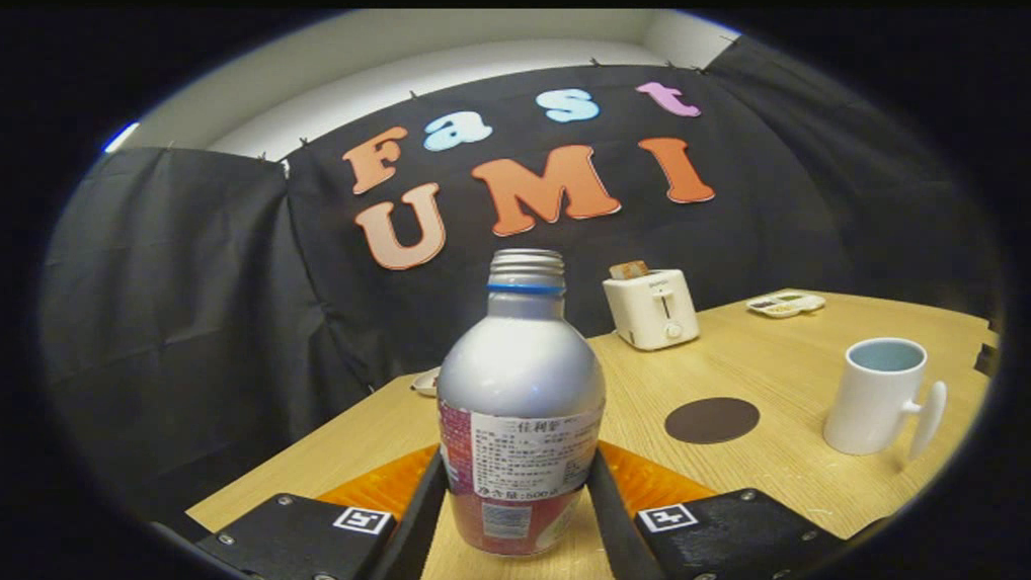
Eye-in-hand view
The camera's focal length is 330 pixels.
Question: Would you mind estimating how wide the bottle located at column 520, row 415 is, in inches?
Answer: 2.4

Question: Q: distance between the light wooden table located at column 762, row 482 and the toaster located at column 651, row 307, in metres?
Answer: 0.473

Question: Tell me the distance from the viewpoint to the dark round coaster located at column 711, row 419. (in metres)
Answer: 0.289

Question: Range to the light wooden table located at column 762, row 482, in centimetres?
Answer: 16.3

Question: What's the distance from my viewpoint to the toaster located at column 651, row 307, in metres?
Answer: 0.590

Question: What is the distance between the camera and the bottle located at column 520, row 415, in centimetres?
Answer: 10.3

